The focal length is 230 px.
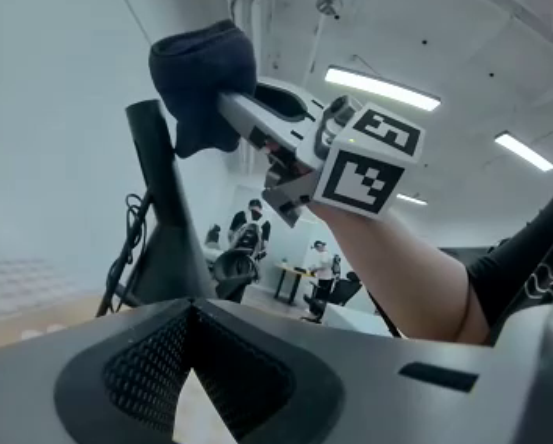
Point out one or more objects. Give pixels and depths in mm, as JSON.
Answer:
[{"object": "cloth", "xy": [202, 83], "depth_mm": 185}]

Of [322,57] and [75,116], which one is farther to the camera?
[322,57]

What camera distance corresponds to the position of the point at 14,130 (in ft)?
1.469

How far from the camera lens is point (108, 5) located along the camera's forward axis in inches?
25.12

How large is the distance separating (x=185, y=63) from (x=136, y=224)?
18.5cm

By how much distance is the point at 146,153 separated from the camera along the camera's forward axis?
22.4 centimetres

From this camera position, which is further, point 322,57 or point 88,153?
point 322,57

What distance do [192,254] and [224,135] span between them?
146 mm

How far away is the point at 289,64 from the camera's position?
10.355 ft

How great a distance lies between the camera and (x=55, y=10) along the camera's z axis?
1.302 feet

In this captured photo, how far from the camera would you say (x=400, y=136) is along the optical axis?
0.640ft

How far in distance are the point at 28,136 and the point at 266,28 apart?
93.39 inches

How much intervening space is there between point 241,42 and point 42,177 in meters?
1.038

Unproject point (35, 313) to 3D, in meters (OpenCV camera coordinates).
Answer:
(-0.612, 0.291, 0.414)

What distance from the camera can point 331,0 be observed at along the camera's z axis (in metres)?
1.328

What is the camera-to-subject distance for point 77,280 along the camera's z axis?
28.49 inches

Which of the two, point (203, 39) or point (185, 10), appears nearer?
point (203, 39)

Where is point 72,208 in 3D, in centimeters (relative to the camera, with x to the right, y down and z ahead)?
(-100.4, -3.3, 89.6)
